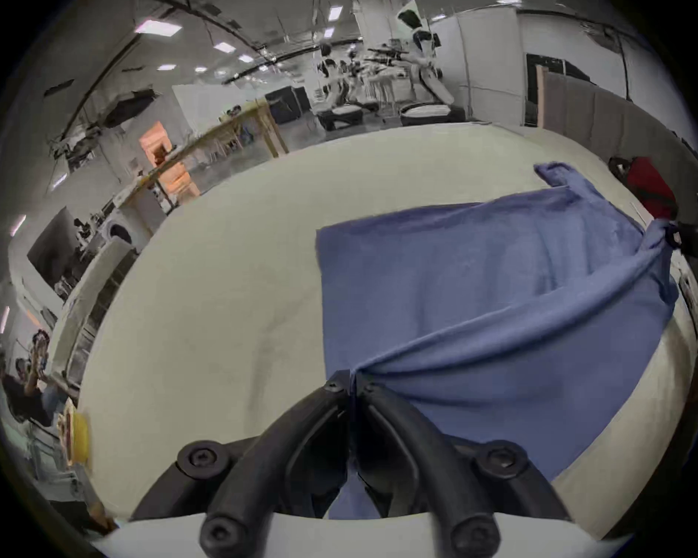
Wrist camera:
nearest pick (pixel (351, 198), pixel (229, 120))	pixel (351, 198)
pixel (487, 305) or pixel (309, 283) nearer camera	pixel (487, 305)
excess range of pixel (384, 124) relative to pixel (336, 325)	95.8 inches
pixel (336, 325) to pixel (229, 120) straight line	65.1 inches
